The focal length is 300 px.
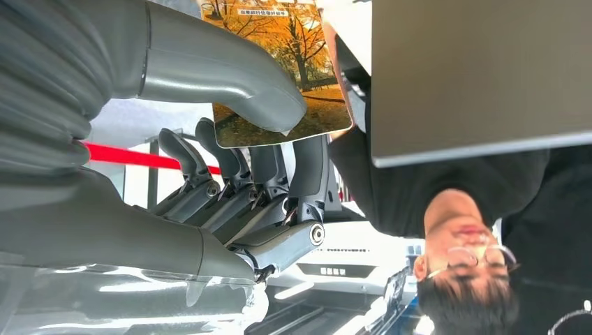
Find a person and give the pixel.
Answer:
(447, 189)

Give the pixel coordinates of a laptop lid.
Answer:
[482,70]

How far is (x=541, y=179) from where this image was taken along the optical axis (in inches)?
29.95

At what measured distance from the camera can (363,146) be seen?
786 mm

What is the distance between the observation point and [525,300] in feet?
2.442
